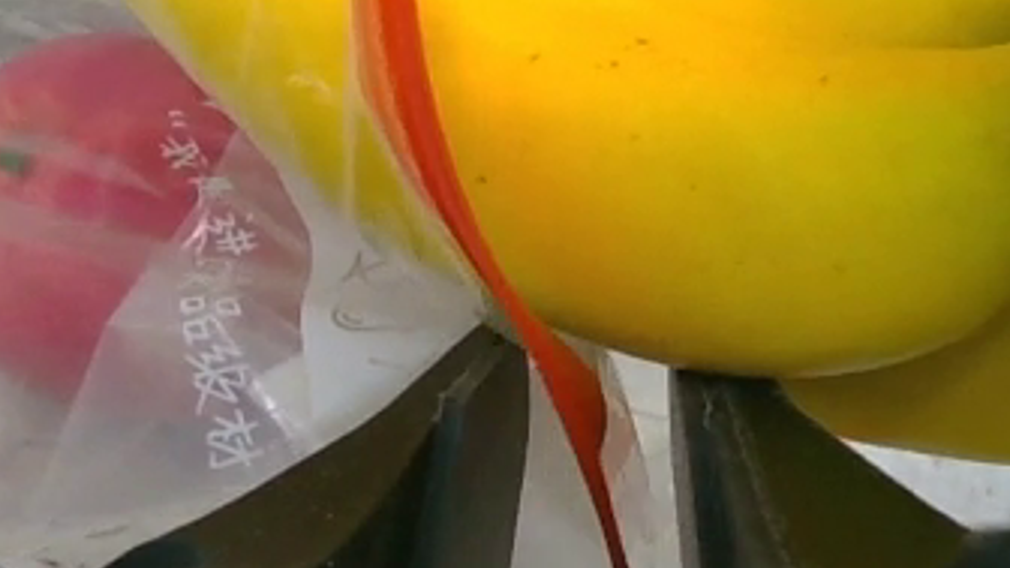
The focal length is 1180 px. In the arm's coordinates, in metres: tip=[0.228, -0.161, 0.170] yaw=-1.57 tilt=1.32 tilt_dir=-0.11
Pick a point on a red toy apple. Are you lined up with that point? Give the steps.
Red toy apple: pixel (58, 178)
Going straight down, the gripper lands at: (603, 339)
Offset right in the picture ≈ -0.078 m
Offset up in the picture ≈ 0.069 m
Picture right, in the arm's axes = (cos(yaw), sin(yaw)) = (cos(-1.57), sin(-1.57)) = (0.001, -1.000)
Picture up, in the arm's axes = (-sin(yaw), cos(yaw)) = (1.000, 0.001)
Move = offset right × picture right + offset up × picture up = -0.078 × (0.001, -1.000) + 0.069 × (1.000, 0.001) = (0.069, 0.078) m
Goal = tip + move = (0.228, -0.161) + (0.069, 0.078) = (0.297, -0.083) m
Distance to move = √(0.069² + 0.078²) = 0.104 m
Lined up (within 0.02 m)? 0.104 ≥ 0.02, so no
